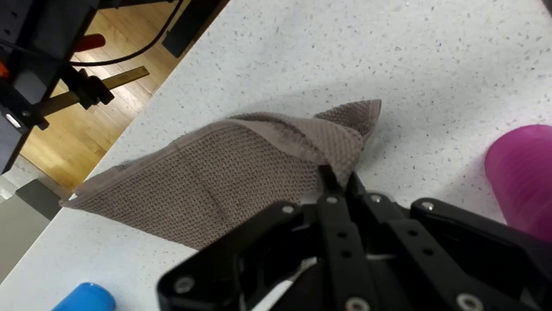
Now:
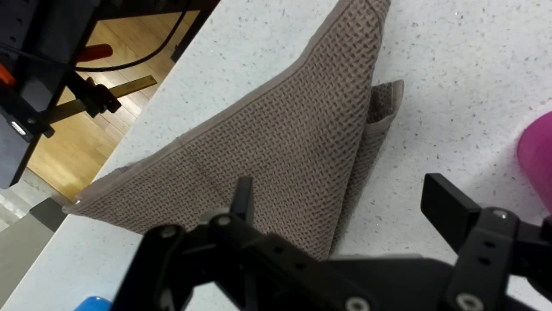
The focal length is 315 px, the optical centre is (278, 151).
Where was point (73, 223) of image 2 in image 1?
[69, 215]
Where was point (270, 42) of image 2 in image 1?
[263, 56]
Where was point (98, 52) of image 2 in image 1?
[91, 42]
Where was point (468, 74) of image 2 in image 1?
[443, 96]
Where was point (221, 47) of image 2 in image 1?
[216, 58]
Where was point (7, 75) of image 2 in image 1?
[1, 68]
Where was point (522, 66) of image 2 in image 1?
[491, 91]
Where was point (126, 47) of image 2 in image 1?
[115, 30]
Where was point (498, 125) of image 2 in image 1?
[468, 142]
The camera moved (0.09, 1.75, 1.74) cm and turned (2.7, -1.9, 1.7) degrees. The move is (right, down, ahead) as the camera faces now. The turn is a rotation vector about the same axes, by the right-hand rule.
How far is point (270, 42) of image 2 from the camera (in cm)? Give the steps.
In image 1: (263, 56)
Lens distortion: small
Corrected for the turn = (263, 56) rotated by (-2.7, 1.9, -1.7) degrees = (271, 72)
Shift in y = 72 - 42 = 30 px
Pixels from centre = 72 - 151 = -79 px
Depth = (focal length * move down - pixels from centre * move ahead) / shift = (315 * 1.75 - (-79) * 1.74) / 30 = (551.25 - (-137.46)) / 30 = 688.71 / 30 = 23.0 cm
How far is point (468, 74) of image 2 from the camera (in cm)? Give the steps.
In image 1: (443, 96)
Lens distortion: small
Corrected for the turn = (443, 96) rotated by (-2.7, 1.9, -1.7) degrees = (454, 105)
Shift in y = 105 - 74 = 31 px
Pixels from centre = 105 - 151 = -46 px
Depth = (focal length * move down - pixels from centre * move ahead) / shift = (315 * 1.75 - (-46) * 1.74) / 31 = (551.25 - (-80.04)) / 31 = 631.29 / 31 = 20.4 cm
